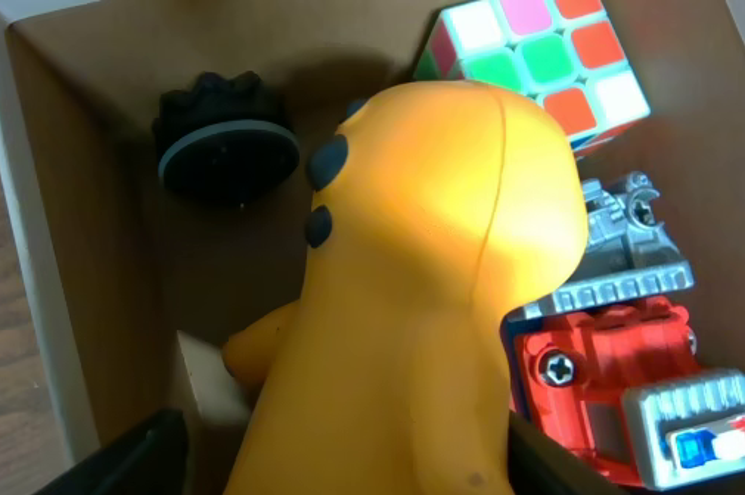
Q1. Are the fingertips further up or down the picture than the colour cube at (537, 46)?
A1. down

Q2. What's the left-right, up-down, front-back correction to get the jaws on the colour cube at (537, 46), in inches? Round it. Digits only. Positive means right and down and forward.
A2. (+3, -3, +4)

